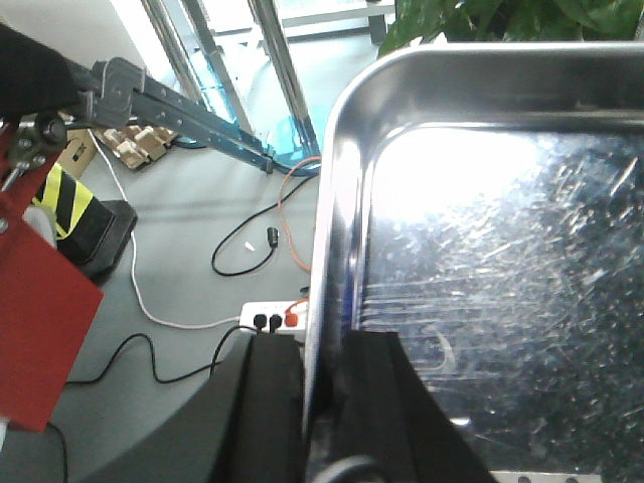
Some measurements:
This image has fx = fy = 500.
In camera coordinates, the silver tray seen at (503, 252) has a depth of 0.176 m.
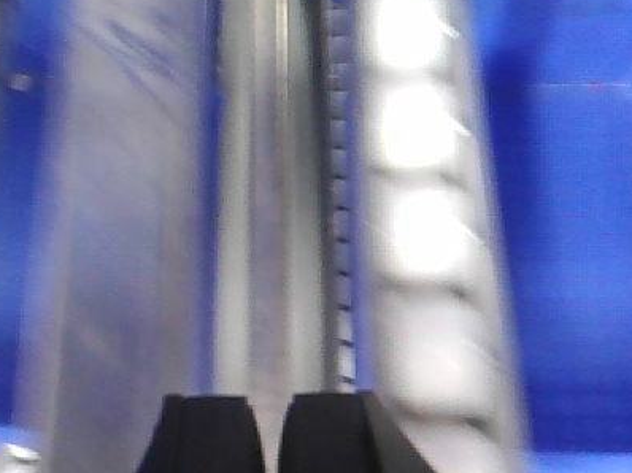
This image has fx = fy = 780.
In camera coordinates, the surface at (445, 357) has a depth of 0.218 m.
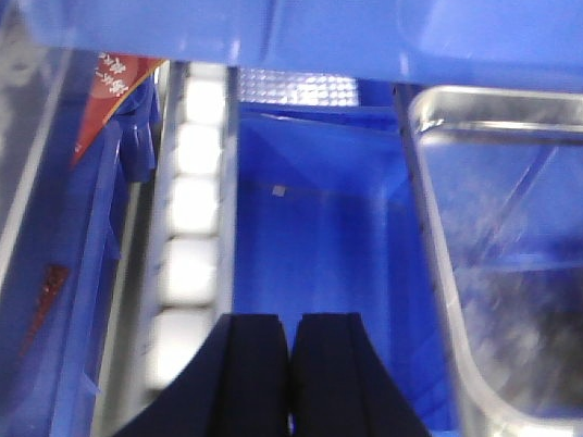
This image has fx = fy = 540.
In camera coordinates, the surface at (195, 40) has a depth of 0.261 m.
